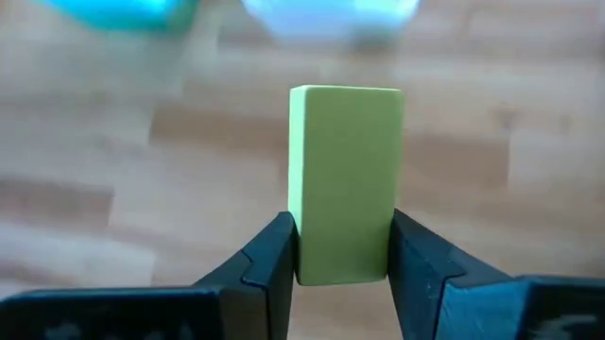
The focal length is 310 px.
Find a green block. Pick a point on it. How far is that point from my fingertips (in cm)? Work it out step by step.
Where the fingertips would meet: pixel (338, 223), depth ~ 10.9 cm
Green block: pixel (345, 118), depth ~ 8.3 cm
Forward = object depth - fingertip depth = 8.3 - 10.9 = -2.6 cm
Right of the fingertips ~ -0.1 cm
Down from the fingertips ~ -3.3 cm
Straight-line distance = sqrt(forward**2 + right**2 + down**2) = sqrt((-2.6)**2 + (-0.1)**2 + (-3.3)**2) = 4.2 cm
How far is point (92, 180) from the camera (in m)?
0.263
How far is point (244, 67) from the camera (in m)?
0.264
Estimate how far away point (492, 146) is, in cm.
22.5
